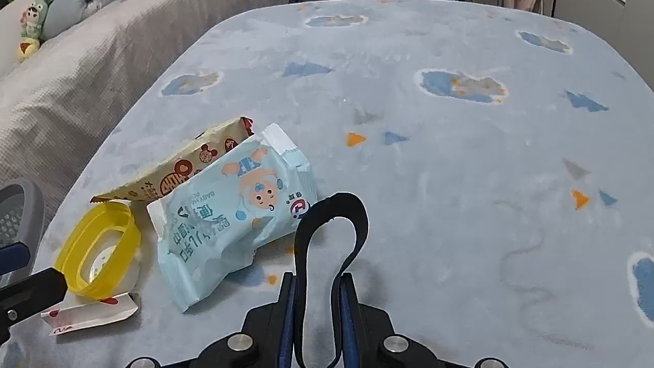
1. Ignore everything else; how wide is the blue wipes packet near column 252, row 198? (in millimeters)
52 millimeters wide.
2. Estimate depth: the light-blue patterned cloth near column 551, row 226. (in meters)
That's 0.156 meters.
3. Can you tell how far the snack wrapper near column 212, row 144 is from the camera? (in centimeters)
18.7 centimeters, roughly.
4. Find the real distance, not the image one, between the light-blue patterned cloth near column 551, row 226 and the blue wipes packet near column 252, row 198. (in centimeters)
~18.0 centimeters
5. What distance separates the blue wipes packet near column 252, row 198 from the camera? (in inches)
Estimated at 6.8 inches.
